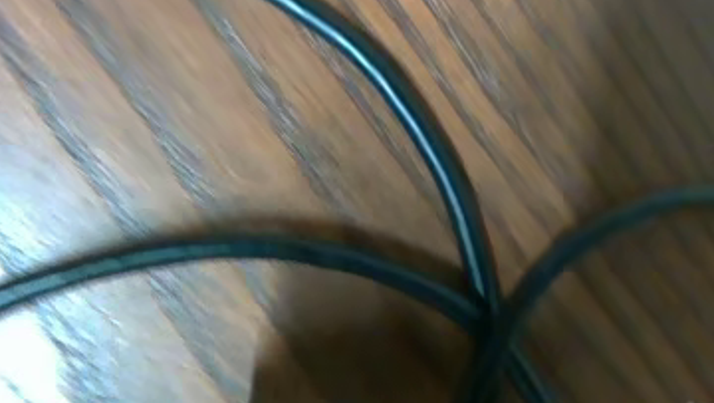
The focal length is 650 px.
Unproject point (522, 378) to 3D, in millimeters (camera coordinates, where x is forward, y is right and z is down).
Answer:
(117, 31, 33)

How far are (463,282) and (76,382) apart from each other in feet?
0.222

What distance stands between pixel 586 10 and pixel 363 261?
0.203 ft

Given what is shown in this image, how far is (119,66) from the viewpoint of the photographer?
0.360 ft

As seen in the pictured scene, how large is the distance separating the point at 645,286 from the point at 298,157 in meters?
0.071

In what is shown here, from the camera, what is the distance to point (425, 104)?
115mm

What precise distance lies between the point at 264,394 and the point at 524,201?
58mm

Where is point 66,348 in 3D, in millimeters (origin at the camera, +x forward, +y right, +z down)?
(109, -47, 24)

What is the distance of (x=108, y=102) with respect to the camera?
110 mm

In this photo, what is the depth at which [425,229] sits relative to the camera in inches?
4.54

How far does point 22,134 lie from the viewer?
108 millimetres

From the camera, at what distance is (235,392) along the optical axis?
11.2 cm

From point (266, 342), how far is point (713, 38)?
0.103 meters

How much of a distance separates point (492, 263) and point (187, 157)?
56mm

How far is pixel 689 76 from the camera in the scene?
0.121 metres

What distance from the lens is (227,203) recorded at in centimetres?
11.2

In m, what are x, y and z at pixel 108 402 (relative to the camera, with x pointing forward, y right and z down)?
(0.110, -0.041, 0.034)

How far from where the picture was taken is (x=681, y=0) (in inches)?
4.73
